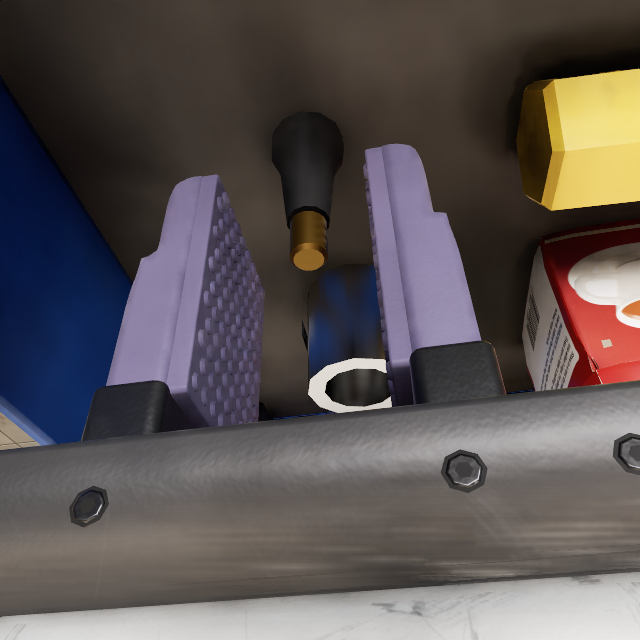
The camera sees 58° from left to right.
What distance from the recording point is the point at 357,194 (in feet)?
0.542

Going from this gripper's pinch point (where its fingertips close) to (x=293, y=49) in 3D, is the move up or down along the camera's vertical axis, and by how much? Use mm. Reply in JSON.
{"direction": "up", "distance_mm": 42}

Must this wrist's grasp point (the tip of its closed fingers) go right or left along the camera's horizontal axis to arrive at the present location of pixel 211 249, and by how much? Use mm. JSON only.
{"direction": "left", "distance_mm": 17}

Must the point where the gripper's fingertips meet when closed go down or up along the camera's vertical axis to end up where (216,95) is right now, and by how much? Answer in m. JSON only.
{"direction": "up", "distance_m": 0.034}

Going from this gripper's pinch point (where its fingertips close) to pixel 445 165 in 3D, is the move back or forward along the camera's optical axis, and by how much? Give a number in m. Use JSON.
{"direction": "forward", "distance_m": 0.028}

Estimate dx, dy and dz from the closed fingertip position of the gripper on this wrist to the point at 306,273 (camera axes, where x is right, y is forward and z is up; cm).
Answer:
(-0.2, 6.0, -0.5)

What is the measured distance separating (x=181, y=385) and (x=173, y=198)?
4.5 centimetres

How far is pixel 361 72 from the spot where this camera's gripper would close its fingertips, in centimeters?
4.1

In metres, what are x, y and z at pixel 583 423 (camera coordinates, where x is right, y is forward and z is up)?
(0.029, 0.063, -0.011)

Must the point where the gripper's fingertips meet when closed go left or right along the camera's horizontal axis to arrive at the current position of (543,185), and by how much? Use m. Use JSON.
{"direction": "right", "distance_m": 0.054}

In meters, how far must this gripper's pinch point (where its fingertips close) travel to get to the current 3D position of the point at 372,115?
0.039

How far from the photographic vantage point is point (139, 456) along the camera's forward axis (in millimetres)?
70

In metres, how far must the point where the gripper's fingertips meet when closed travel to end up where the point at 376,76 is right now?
0.042

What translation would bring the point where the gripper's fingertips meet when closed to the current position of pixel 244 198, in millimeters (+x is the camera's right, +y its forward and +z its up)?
(-19, 36, 15)

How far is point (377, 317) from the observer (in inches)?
6.83

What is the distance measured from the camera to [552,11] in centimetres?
12.7

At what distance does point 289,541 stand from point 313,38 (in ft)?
0.366

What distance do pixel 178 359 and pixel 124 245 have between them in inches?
4.04

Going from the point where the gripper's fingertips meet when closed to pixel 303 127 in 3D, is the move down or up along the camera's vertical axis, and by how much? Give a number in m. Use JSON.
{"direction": "up", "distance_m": 0.027}

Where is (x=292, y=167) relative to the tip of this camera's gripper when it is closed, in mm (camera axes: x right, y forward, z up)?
(-4, 7, 16)
